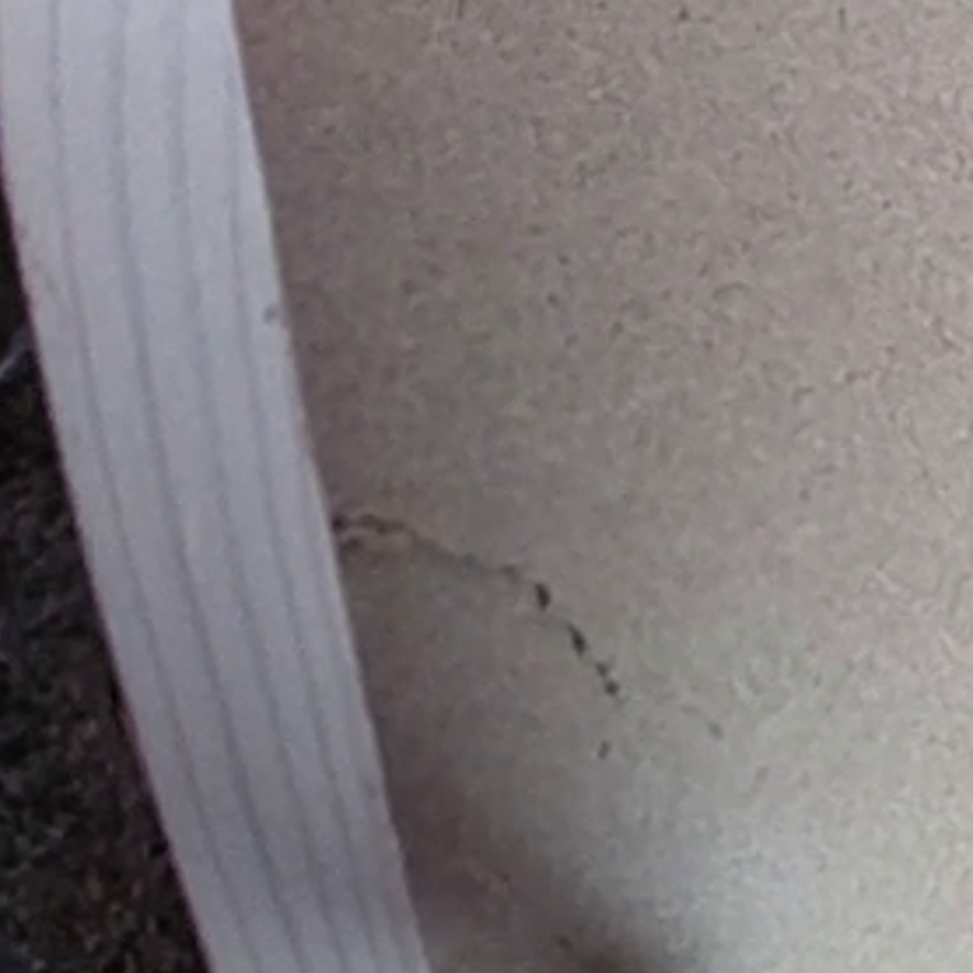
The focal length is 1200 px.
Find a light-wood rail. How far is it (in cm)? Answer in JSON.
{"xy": [162, 407], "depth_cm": 7.2}
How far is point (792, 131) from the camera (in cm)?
9.4
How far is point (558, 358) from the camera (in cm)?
9.0
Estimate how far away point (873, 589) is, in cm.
10.5
